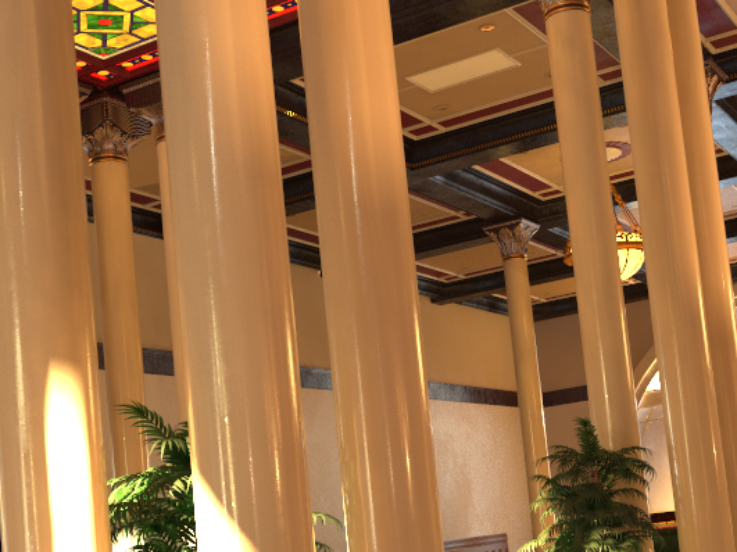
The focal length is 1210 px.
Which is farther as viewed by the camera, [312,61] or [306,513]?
[312,61]

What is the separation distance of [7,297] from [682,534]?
5.00m

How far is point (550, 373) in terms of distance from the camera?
87.4 ft

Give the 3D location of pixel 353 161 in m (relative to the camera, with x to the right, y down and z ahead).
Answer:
(-0.05, -0.41, 4.49)

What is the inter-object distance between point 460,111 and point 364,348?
9952mm

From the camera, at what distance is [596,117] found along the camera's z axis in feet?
30.5

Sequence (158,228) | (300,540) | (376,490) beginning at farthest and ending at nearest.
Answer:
1. (158,228)
2. (376,490)
3. (300,540)

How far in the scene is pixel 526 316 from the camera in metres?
17.5

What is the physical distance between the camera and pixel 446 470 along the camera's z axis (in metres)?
22.6

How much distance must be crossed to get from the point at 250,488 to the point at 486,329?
2194 centimetres

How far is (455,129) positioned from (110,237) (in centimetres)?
468

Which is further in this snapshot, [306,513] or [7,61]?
[7,61]

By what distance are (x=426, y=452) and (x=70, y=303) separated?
1.34 metres

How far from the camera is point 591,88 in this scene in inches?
368

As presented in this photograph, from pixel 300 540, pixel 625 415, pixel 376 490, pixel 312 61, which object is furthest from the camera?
pixel 625 415

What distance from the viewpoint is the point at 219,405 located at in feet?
11.8

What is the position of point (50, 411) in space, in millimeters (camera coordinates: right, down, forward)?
(-1029, 450, 4026)

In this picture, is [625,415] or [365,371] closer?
[365,371]

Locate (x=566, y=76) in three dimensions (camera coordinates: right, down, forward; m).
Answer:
(1.51, -1.51, 9.36)

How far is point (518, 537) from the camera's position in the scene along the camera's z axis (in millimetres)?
24696

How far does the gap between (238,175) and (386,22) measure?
123 cm

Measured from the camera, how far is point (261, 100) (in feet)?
12.7

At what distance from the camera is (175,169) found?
381 centimetres
